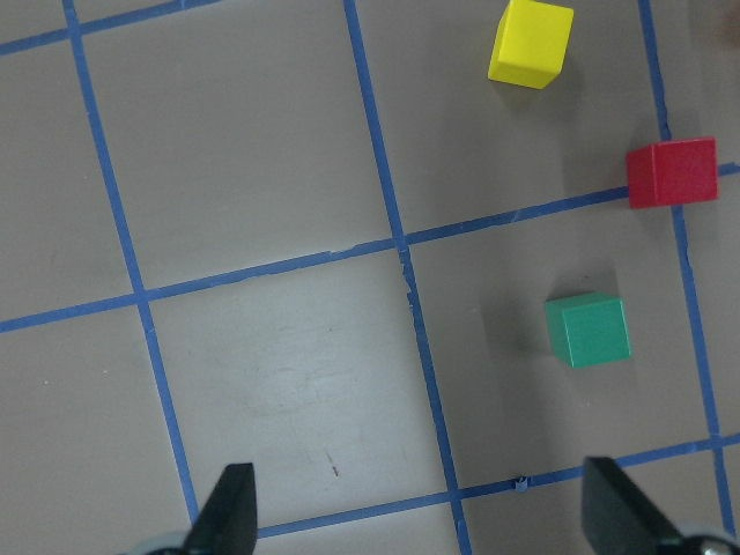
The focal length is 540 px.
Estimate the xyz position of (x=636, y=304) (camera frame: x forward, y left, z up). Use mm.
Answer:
(472, -232, -22)

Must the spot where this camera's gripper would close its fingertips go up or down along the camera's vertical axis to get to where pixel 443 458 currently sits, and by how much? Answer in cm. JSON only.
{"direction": "down", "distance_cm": 10.5}

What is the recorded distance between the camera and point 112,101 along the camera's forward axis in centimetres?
46.9

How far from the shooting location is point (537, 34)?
40.8cm

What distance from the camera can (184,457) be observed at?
494mm

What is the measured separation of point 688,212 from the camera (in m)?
0.465

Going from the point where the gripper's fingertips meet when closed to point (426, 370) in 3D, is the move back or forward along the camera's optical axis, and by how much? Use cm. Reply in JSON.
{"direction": "forward", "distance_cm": 32.1}

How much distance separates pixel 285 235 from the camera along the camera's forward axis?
1.557 feet

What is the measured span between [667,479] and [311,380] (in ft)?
1.096

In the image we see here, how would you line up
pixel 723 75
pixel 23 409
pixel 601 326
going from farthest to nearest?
pixel 23 409 > pixel 723 75 > pixel 601 326

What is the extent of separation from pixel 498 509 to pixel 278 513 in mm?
203

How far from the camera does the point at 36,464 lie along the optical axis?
0.498 m

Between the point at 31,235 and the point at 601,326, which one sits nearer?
the point at 601,326

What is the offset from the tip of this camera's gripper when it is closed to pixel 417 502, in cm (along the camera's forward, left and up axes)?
(33.1, -2.9, -14.7)

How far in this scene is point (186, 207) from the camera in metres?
0.475

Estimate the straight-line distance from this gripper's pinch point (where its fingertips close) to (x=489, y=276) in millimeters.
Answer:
331

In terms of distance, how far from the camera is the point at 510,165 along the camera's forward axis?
1.526 ft

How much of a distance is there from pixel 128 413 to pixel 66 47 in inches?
12.95

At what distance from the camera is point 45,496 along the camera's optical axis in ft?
1.641

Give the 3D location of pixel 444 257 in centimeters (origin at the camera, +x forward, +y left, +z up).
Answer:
(47.3, -6.3, 2.0)

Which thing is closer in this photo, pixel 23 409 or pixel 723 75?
pixel 723 75

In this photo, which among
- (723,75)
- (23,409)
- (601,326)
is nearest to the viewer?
(601,326)

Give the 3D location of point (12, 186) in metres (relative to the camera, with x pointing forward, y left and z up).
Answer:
(0.477, 0.322, 0.083)

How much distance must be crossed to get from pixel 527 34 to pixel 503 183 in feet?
0.389

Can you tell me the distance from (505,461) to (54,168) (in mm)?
482

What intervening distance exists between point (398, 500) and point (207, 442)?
18.3cm
